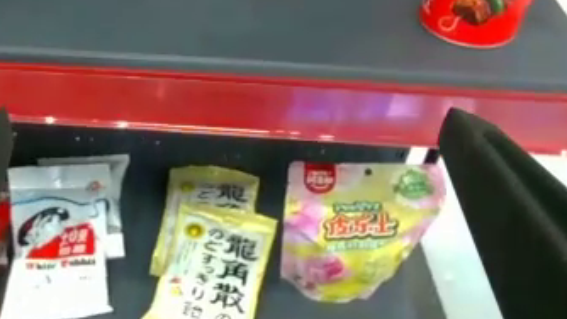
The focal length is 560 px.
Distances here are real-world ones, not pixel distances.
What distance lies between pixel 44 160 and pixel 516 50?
0.649m

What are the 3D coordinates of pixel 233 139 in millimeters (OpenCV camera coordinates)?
(-77, -29, 835)

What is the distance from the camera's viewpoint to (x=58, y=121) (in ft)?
1.193

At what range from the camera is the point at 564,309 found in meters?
0.096

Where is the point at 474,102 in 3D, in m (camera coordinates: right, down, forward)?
(0.120, -0.037, 0.387)

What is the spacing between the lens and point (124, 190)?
0.827 meters

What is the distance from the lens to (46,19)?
0.385m

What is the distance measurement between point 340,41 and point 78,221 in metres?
0.479

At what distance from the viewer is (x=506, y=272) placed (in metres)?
0.114

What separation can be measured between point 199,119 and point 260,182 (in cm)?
49.4

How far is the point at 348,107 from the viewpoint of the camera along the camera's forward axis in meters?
0.378

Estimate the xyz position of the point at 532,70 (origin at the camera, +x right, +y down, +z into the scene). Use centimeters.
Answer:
(15.8, -5.9, 39.8)

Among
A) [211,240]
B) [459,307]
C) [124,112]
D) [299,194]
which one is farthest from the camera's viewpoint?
[459,307]

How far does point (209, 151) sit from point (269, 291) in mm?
228

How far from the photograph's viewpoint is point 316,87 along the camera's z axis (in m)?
0.370

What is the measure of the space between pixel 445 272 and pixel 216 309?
3.032 feet

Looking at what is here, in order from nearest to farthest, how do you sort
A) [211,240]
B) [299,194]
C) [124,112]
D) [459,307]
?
[124,112] → [299,194] → [211,240] → [459,307]

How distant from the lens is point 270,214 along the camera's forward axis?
2.667 feet

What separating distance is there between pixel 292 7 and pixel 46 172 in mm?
490

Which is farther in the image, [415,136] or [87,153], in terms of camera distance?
[87,153]

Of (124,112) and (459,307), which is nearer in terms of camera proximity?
(124,112)

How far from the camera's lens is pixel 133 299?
0.702m
